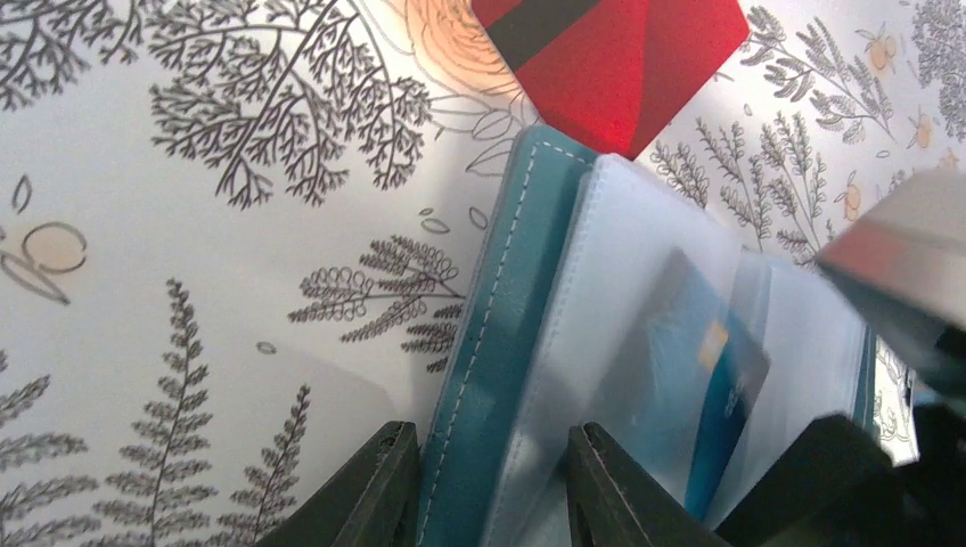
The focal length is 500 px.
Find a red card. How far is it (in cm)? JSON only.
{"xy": [615, 46], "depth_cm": 12.5}
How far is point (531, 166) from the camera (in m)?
0.095
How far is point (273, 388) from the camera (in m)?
0.087
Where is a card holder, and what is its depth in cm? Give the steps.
Pixel: (501, 377)
Edge pixels: (461, 330), (532, 351)
Span in the image = √((532 - 461)² + (351 - 330)²) = 74 px
True span ≈ 1.4 cm
Distance = focal length × true span / span in the image = 500 × 1.4 / 74 = 9.5 cm
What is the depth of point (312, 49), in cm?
9.0
